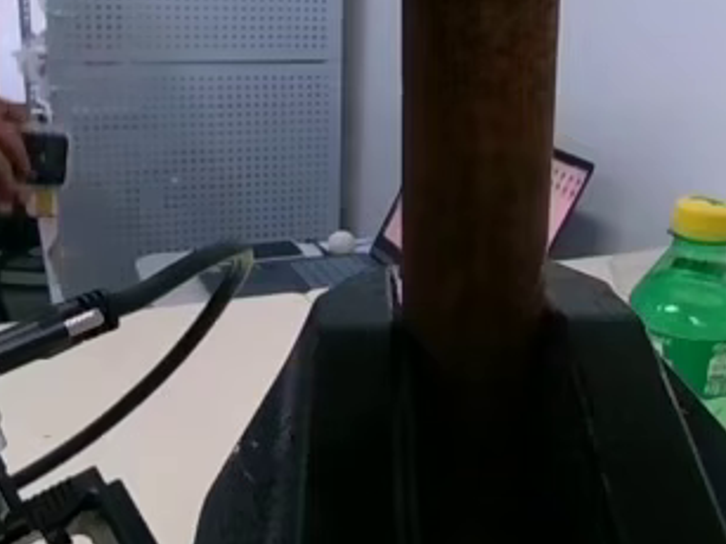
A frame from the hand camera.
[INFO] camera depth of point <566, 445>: 2.8 inches
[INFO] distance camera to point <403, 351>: 3.1 inches
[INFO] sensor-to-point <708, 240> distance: 18.5 inches
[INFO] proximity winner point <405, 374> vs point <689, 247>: point <405, 374>
